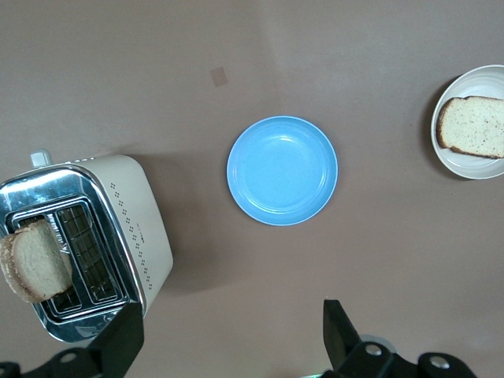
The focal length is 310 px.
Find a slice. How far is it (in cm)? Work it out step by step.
Pixel: (469, 121)
Endpoints: (470, 97), (470, 153)
Size in pixels = 153 - 97 = 56 px
Actual size: about 10.1 cm
Distance from the camera = focal length * actual size / size in pixels = 310 * 10.1 / 56 = 55.9 cm
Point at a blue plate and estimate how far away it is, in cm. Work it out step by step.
Pixel: (282, 161)
Endpoints: (243, 210), (321, 131)
Size in pixels = sqrt((321 - 243)^2 + (210 - 131)^2) = 111 px
Actual size: about 19.9 cm
Distance from the camera = focal length * actual size / size in pixels = 310 * 19.9 / 111 = 55.6 cm
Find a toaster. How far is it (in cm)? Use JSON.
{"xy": [97, 202], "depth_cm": 39.0}
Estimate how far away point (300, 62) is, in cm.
53.3
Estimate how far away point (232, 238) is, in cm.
59.4
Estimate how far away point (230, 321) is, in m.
0.63
